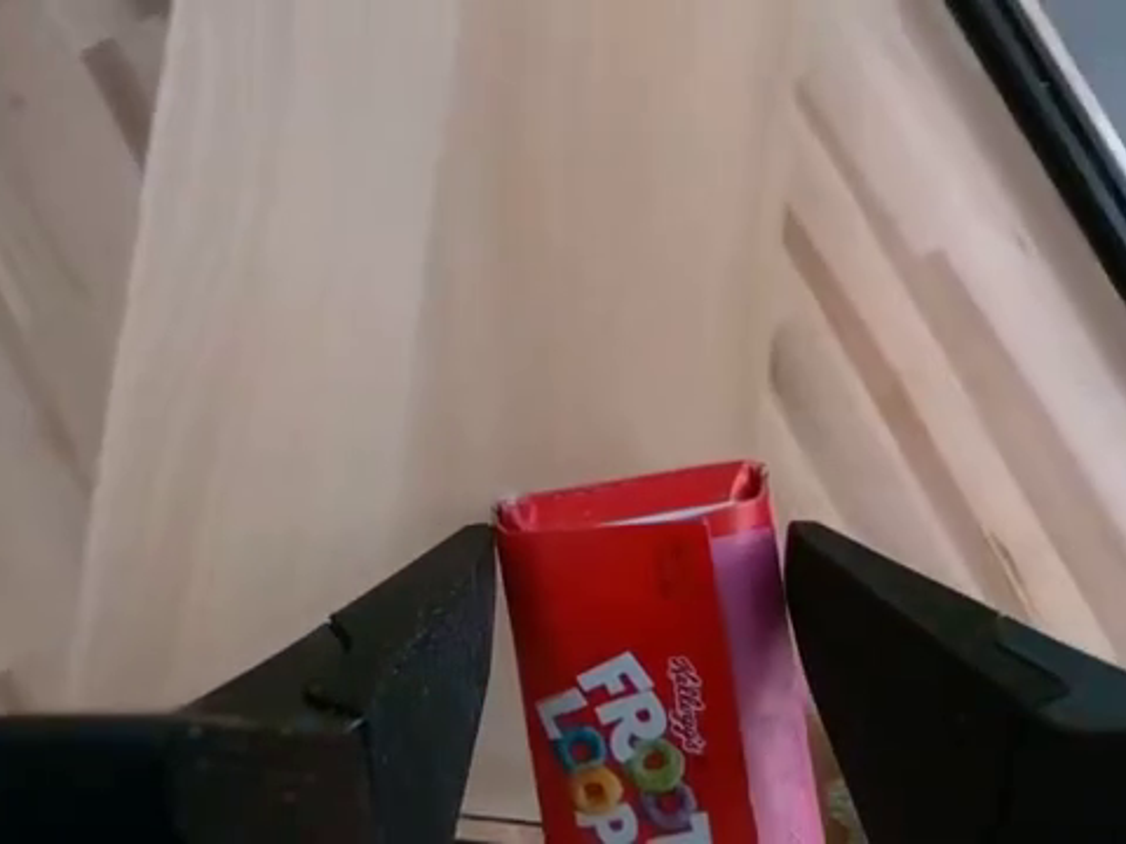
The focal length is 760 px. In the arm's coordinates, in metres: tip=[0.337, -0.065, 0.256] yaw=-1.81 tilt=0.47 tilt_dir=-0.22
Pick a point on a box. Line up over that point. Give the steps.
Box: pixel (646, 622)
Spot straight below the gripper: (650, 552)
Gap right in the image ≈ -0.001 m
Gap up in the image ≈ -0.008 m
Image right, in the arm's axes = (cos(yaw), sin(yaw)) = (cos(-1.81), sin(-1.81)) = (-0.237, -0.972)
Image up, in the arm's axes = (-sin(yaw), cos(yaw)) = (0.972, -0.237)
Move = gap right × image right + gap up × image up = -0.001 × (-0.237, -0.972) + (-0.008) × (0.972, -0.237) = (-0.008, 0.003) m
New position = tip + move = (0.337, -0.065) + (-0.008, 0.003) = (0.329, -0.062) m
Distance to move = √((-0.008)² + 0.003²) = 0.009 m
Lined up to begin with (within 0.02 m)? 0.009 < 0.02, so yes
